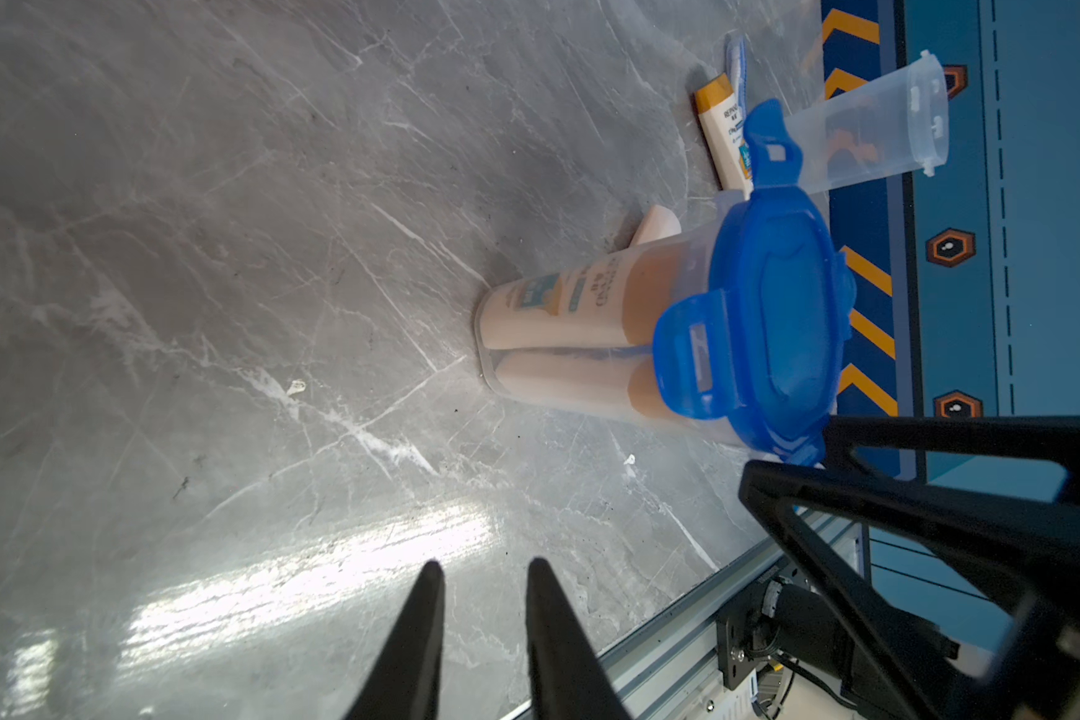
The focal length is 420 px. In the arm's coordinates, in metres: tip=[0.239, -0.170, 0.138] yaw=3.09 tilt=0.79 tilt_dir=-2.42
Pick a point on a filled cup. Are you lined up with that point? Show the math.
Filled cup: pixel (582, 329)
Where the gripper would land, going straight down: (332, 473)
Gap right in the image ≈ 0.078 m
Gap up in the image ≈ 0.062 m
Image right, in the arm's axes = (cos(yaw), sin(yaw)) = (cos(3.09), sin(3.09)) = (-0.999, 0.052)
Image up, in the arm's axes = (-sin(yaw), cos(yaw)) = (-0.052, -0.999)
Move = gap right · image right + gap up · image up = 0.078 · (-0.999, 0.052) + 0.062 · (-0.052, -0.999) = (-0.081, -0.058) m
Goal = tip + move = (0.239, -0.170) + (-0.081, -0.058) = (0.158, -0.228) m
Length of the move = √((-0.081)² + (-0.058)²) = 0.100 m
Lined up (within 0.02 m)? 0.100 ≥ 0.02, so no
